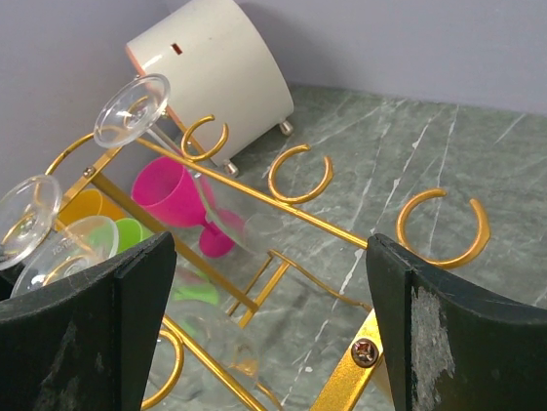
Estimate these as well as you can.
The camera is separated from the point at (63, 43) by 659 mm.
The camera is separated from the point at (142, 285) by 115 mm.
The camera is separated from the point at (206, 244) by 640 mm.
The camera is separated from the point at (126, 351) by 103 mm.
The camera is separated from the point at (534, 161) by 487 mm.
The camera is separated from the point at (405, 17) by 513 mm.
